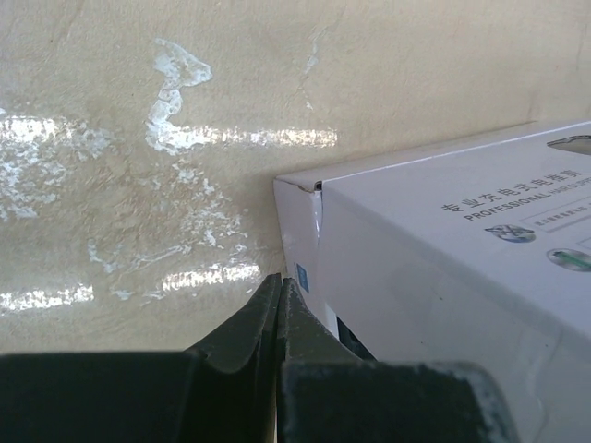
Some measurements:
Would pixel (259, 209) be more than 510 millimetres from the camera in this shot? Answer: No.
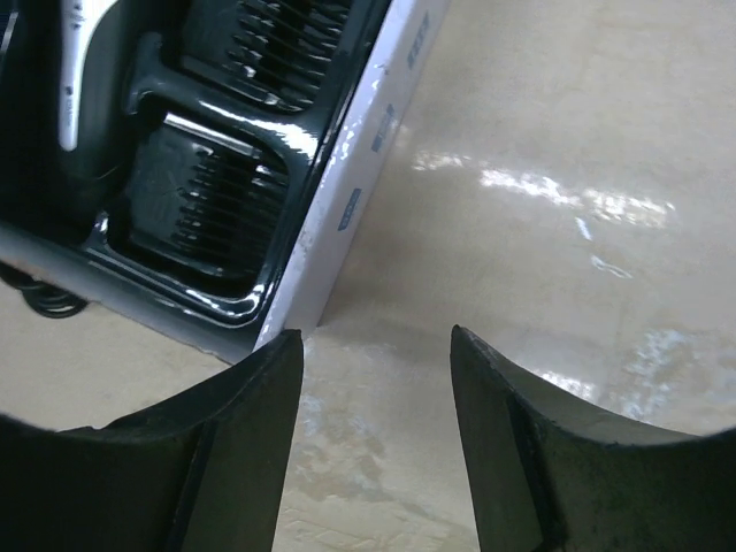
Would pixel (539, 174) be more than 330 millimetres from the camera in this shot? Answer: No.
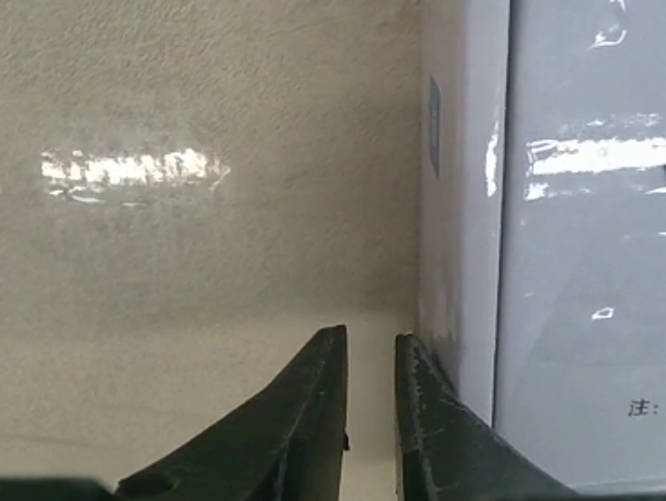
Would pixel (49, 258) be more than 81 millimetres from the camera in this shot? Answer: Yes.
